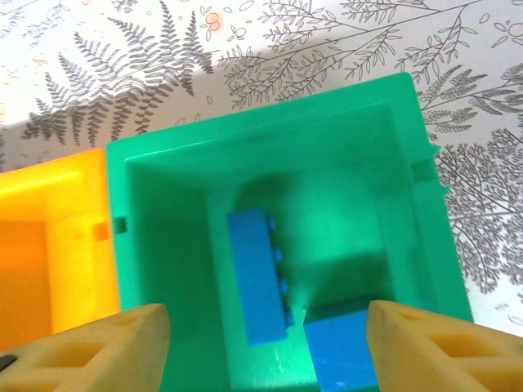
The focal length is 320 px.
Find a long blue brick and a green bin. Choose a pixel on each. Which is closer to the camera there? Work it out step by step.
Long blue brick: pixel (258, 278), depth ~ 16.2 cm
Green bin: pixel (270, 122), depth ~ 11.6 cm
Compare the depths: 11.6 < 16.2
Closer: green bin
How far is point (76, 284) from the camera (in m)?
0.212
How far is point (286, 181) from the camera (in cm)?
18.9
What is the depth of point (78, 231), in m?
0.215
